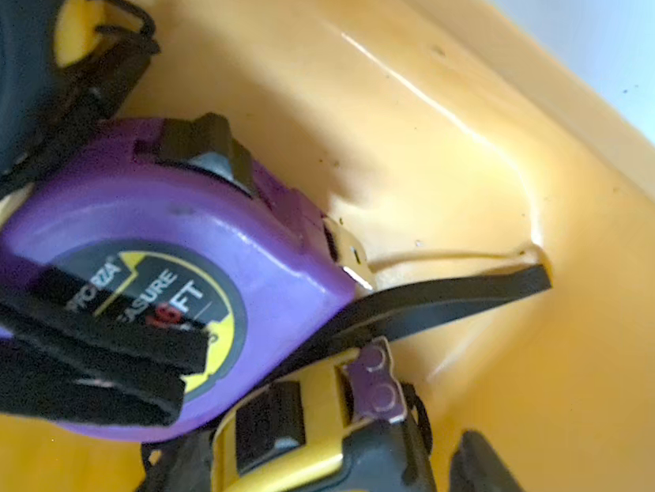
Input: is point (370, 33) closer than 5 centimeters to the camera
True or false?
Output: False
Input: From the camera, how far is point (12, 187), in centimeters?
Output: 9 centimeters
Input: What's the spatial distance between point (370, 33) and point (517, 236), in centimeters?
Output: 7 centimeters
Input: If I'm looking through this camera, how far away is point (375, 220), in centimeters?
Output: 15 centimeters
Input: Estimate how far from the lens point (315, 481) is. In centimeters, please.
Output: 14 centimeters
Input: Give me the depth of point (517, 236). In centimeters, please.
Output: 16 centimeters
